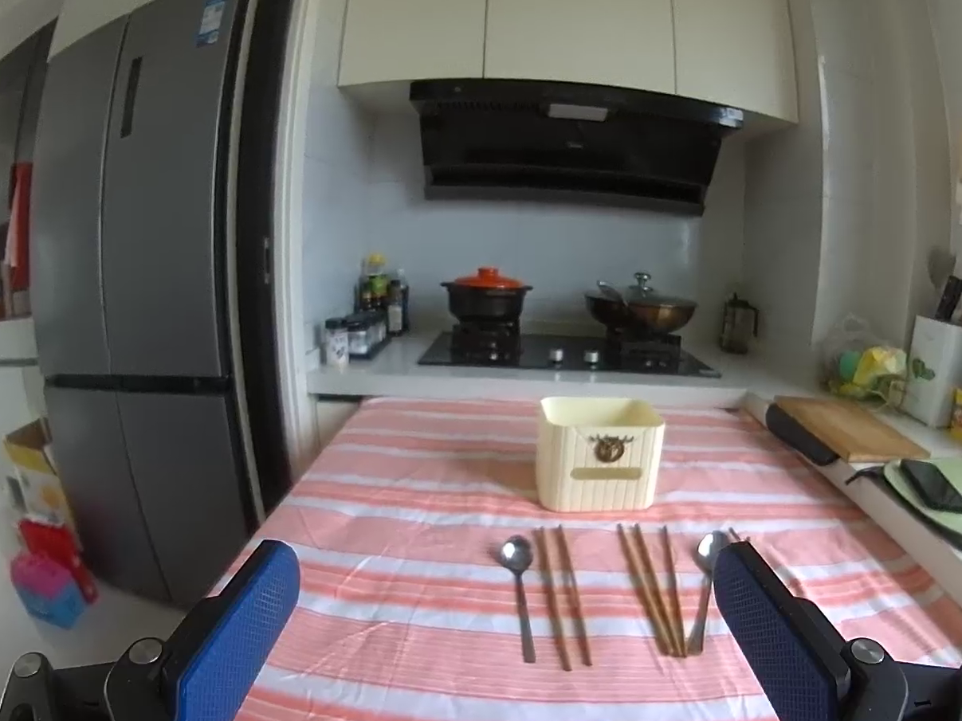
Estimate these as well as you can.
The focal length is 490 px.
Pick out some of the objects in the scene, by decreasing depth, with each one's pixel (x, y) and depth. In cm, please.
- black gas stove: [502, 344]; 130.4 cm
- black range hood: [481, 138]; 127.0 cm
- black pot: [487, 295]; 125.5 cm
- black pot: [640, 307]; 119.9 cm
- wooden cutting board: [857, 434]; 73.8 cm
- cream plastic basket: [594, 454]; 63.0 cm
- metal spoon: [707, 549]; 56.1 cm
- metal spoon: [515, 554]; 55.5 cm

